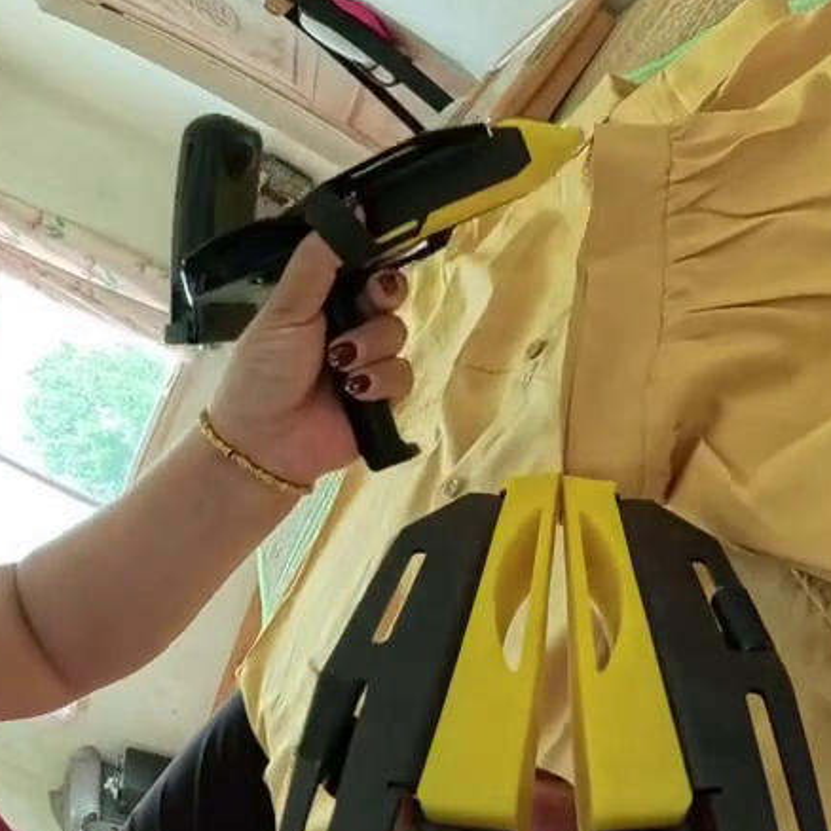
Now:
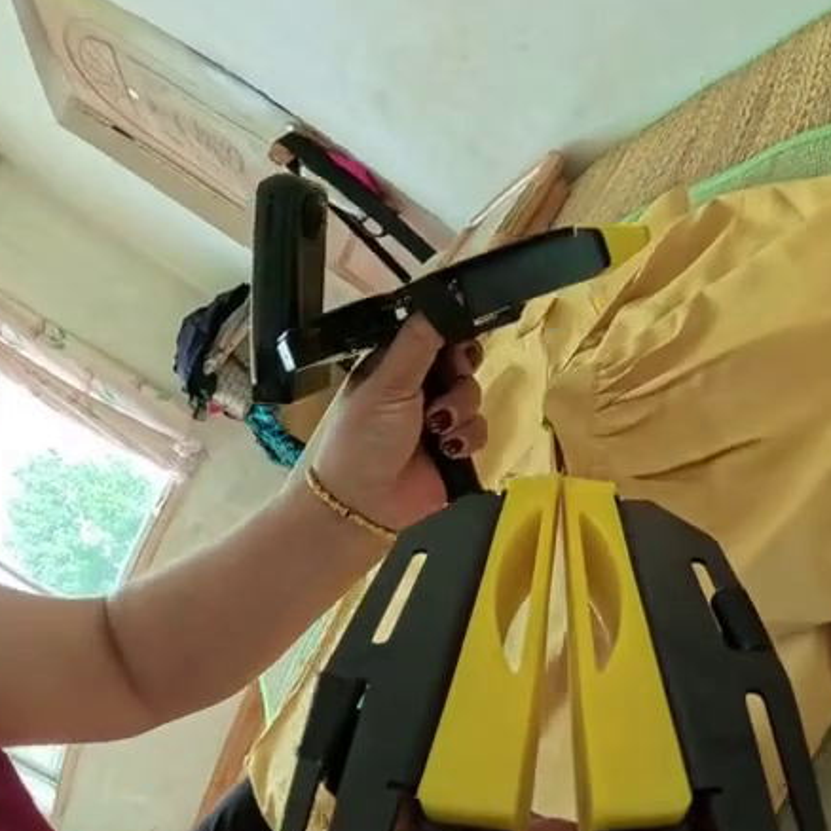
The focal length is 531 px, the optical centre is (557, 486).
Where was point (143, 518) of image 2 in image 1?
[155, 402]
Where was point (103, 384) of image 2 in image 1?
[105, 269]
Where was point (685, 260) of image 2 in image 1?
[796, 69]
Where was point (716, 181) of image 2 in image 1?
out of view
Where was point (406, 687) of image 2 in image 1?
on the gripper
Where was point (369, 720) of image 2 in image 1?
on the gripper
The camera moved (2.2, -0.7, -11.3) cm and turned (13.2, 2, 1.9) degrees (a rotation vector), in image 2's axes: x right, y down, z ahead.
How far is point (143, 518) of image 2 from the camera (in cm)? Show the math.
Same point in image 1: (155, 402)
Lens distortion: too large to triangulate
Estimated depth ≈ 289.5 cm
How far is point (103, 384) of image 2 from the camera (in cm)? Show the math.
Same point in image 1: (105, 269)
Lens distortion: too large to triangulate
Estimated depth ≈ 256.7 cm
